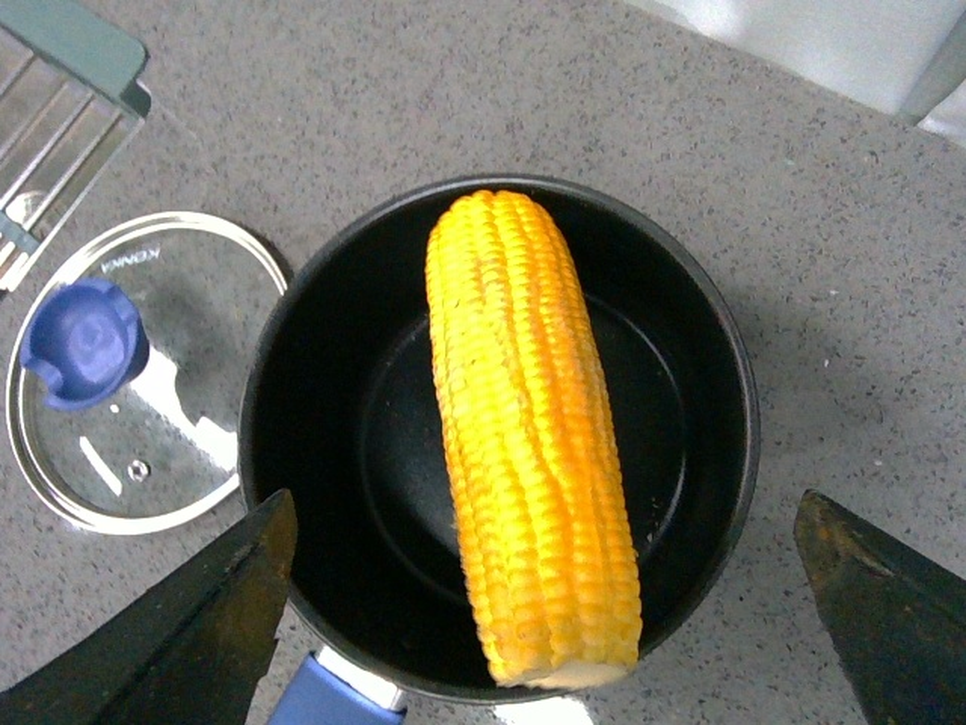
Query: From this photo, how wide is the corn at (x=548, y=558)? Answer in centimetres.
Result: 4.7 centimetres
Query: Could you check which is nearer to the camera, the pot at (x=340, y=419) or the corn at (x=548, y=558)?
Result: The corn is closer.
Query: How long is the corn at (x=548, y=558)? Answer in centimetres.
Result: It comes to about 14.8 centimetres.
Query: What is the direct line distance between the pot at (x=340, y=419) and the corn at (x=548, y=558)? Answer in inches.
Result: About 5.8 inches, straight-line.
